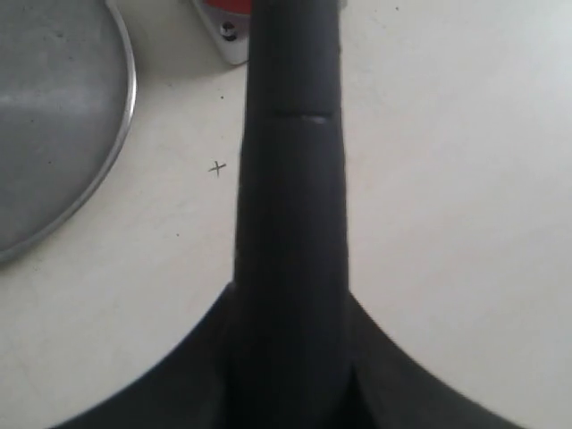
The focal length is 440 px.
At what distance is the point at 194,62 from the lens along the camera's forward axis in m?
0.27

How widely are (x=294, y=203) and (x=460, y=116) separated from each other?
0.22m

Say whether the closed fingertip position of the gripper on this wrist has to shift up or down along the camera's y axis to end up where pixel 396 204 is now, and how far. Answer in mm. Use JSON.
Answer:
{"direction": "up", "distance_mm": 26}

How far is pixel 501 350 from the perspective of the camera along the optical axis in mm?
232

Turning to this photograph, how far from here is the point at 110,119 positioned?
0.25 meters

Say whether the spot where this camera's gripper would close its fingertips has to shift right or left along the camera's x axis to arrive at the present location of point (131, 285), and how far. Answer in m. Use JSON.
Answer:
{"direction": "left", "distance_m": 0.083}

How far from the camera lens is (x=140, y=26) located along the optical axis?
0.886ft

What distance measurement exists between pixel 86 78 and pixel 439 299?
0.770 ft

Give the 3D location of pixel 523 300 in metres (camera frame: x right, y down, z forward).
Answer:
(0.128, 0.057, 0.237)

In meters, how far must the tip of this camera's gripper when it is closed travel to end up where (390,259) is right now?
0.13

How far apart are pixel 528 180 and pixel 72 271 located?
0.26 metres

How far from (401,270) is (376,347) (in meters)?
0.17

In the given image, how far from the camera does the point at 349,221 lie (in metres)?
0.25

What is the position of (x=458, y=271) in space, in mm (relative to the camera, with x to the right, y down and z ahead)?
(94, 42, 240)

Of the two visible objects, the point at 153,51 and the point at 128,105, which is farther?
the point at 153,51

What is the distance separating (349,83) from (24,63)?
19.2 cm

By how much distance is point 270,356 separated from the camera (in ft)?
0.22

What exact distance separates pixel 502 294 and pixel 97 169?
0.750 feet

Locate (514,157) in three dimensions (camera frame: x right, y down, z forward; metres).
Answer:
(0.132, -0.021, 0.254)

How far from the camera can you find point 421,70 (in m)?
0.27

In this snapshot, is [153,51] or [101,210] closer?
[101,210]

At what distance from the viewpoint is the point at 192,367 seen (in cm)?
7.4

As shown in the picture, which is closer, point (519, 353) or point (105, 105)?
point (519, 353)

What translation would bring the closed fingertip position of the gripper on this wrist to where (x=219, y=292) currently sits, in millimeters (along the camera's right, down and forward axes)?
(-36, 21, 117)

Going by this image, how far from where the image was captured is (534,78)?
10.44 inches
